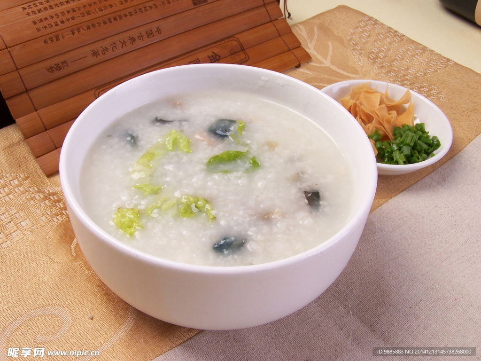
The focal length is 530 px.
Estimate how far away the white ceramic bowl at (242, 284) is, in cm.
29.1
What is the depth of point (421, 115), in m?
0.357
